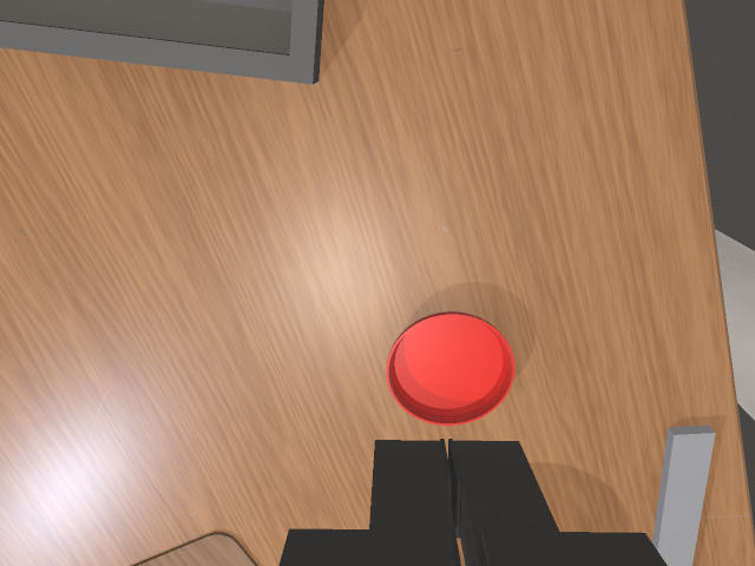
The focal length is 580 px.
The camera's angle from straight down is 22°.
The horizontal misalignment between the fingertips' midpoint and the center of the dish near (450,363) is 2.1 inches.
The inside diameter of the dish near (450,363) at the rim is 2.0 inches.
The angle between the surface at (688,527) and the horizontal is 0°.
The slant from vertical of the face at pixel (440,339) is 90°.
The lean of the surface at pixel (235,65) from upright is 90°.
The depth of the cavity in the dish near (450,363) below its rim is 0.3 inches.
